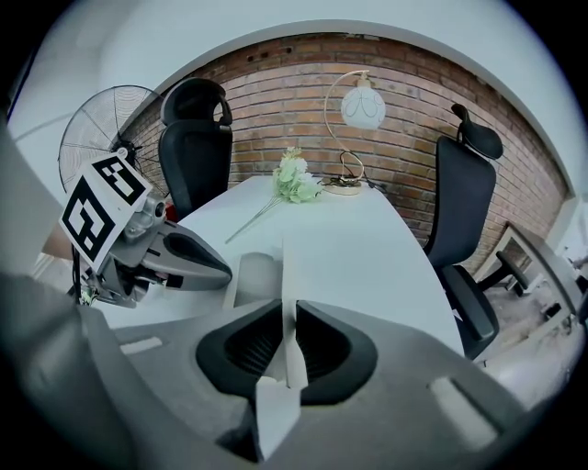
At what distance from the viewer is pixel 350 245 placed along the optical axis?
9.51 inches

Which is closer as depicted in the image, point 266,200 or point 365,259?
point 365,259

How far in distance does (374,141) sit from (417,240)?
24.73 inches

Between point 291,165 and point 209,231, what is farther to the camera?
point 291,165

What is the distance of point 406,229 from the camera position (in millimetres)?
273

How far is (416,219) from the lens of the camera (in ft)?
2.036

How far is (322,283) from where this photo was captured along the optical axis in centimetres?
18.3

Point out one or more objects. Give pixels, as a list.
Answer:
- case (291, 275)

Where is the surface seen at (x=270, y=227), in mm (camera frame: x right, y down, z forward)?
(-44, -14, 297)

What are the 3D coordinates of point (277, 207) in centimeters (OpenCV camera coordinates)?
(-3.6, -7.3, 37.6)

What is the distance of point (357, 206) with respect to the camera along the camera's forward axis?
37.0 centimetres

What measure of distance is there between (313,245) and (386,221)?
0.207 m

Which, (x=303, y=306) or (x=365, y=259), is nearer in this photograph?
(x=303, y=306)

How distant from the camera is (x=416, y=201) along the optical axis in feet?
1.877

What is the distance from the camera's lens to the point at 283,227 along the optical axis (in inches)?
11.63

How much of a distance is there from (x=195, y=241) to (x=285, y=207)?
25.4 cm

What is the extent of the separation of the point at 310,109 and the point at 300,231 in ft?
1.941

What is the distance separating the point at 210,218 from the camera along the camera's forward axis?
0.343 meters
